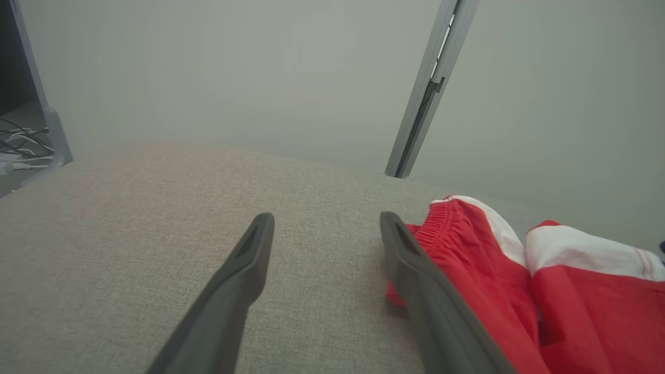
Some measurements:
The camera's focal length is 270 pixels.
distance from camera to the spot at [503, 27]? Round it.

About 0.56 metres

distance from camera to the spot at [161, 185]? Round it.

About 0.29 metres

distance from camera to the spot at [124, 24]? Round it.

About 0.59 metres

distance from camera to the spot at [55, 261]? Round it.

About 0.19 metres

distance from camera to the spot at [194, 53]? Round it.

About 0.61 metres

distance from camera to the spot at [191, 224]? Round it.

About 0.24 metres

